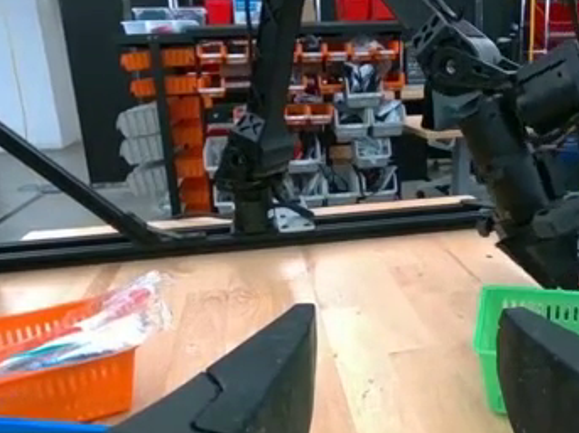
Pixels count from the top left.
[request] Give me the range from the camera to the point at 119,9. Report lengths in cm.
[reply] approx. 379.8 cm
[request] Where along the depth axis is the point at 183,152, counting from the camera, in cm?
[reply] approx. 273.1 cm
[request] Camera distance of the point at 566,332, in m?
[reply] approx. 0.085 m
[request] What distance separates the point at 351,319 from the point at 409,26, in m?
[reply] approx. 0.292 m
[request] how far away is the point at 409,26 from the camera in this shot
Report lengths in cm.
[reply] approx. 53.0 cm
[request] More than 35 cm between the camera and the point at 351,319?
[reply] yes
